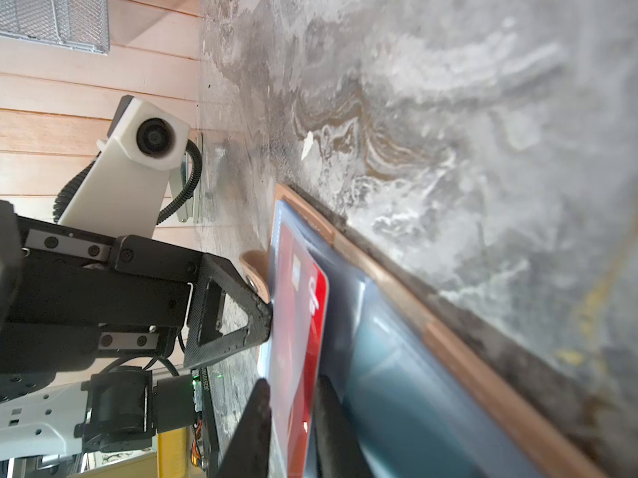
Estimate the straight-line distance from the gripper tips to the red credit card.
(1) 0.02 m
(2) 0.06 m
(3) 0.03 m
(4) 0.10 m
=> 3
